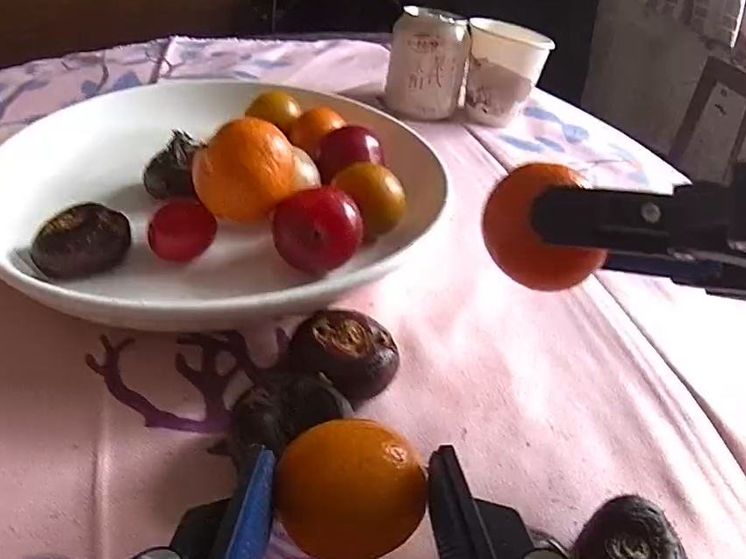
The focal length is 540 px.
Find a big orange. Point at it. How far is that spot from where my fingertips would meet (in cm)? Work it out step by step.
Where the fingertips would meet: pixel (348, 470), depth ≈ 13.1 cm
Big orange: pixel (242, 173), depth ≈ 20.9 cm
Ahead = object depth - fingertip depth = 20.9 - 13.1 = 7.8 cm
Right of the fingertips ≈ -4.3 cm
Down from the fingertips ≈ -9.8 cm
Distance = sqrt(ahead^2 + right^2 + down^2) = sqrt(7.8^2 + (-4.3)^2 + (-9.8)^2) = 13.2 cm
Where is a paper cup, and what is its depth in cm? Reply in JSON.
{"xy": [505, 54], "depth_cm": 38.5}
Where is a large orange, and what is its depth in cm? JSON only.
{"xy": [349, 482], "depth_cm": 11.2}
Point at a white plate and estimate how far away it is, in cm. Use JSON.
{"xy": [91, 149], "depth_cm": 30.0}
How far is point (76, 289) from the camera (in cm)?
21.0
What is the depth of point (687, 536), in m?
0.165
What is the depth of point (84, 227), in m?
0.210
